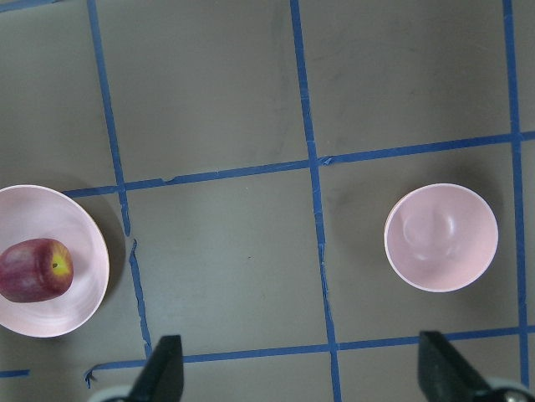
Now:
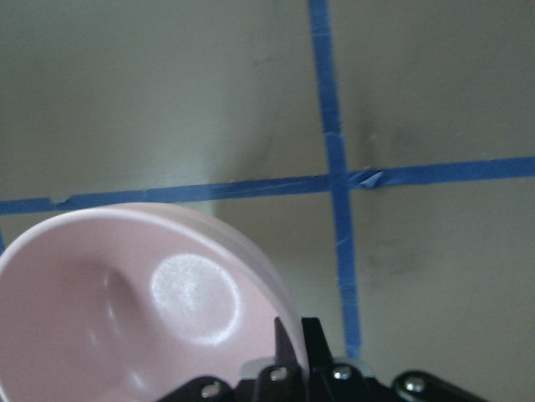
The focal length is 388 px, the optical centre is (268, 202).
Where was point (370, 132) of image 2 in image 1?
[326, 140]
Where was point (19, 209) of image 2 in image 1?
[142, 186]
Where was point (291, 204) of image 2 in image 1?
[291, 174]
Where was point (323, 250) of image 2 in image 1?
[307, 196]
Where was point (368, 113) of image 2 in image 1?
[324, 132]
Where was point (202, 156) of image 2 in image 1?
[248, 153]
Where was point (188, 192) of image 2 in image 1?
[240, 171]
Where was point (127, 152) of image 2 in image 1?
[209, 152]
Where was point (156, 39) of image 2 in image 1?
[228, 99]
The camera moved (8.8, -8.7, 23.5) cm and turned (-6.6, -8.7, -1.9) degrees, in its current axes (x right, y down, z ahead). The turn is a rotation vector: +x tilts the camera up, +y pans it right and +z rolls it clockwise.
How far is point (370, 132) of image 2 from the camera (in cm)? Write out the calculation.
Match in image 1: (326, 140)
Lens distortion: small
Corrected for the turn = (326, 140) rotated by (6.6, 8.7, 1.9) degrees = (394, 93)
Shift in y = 93 - 132 = -39 px
Pixels from centre = 93 - 202 = -109 px
Depth = (focal length * move down - pixels from centre * move ahead) / shift = (388 * (-8.7) - (-109) * 23.5) / (-39) = (-3375.6 - (-2561.5)) / (-39) = -814.1 / (-39) = 20.9 cm
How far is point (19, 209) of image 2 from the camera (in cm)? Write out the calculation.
Match in image 1: (142, 186)
Lens distortion: small
Corrected for the turn = (142, 186) rotated by (6.6, 8.7, 1.9) degrees = (205, 139)
Shift in x = 205 - 19 = 186 px
Pixels from centre = 205 - 268 = -63 px
Depth = (focal length * move right - pixels from centre * move ahead) / shift = (388 * 8.8 - (-63) * 23.5) / 186 = (3414.4 - (-1480.5)) / 186 = 4894.9 / 186 = 26.3 cm
